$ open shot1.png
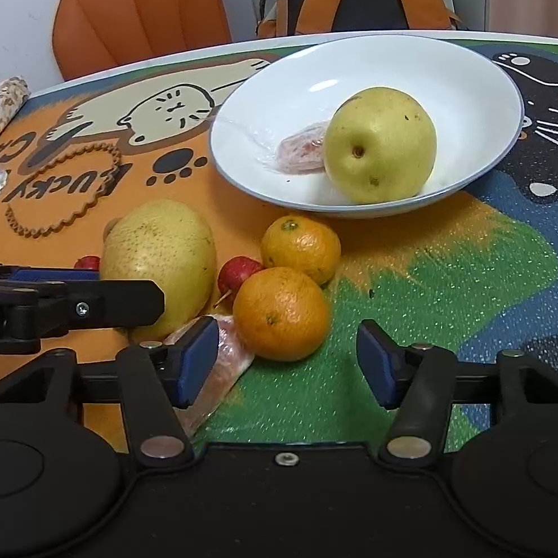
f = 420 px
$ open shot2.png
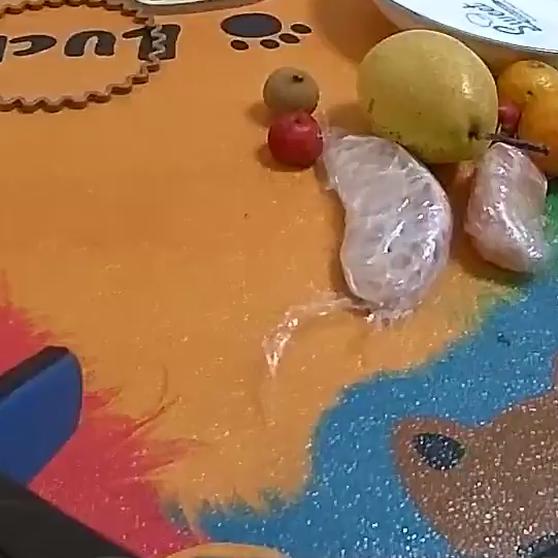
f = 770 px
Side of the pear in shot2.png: right.
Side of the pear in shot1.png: right.
